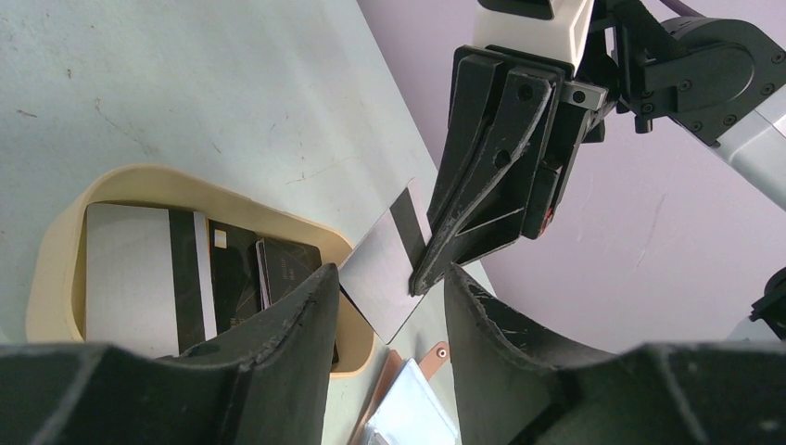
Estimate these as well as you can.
the smaller whitish striped card at (374, 273) sideways correction = Left 0.3 inches.
depth reading for the smaller whitish striped card at (374, 273) = 7.1 inches.
end effector to the oval beige tray at (143, 184) axial = 2.2 inches.
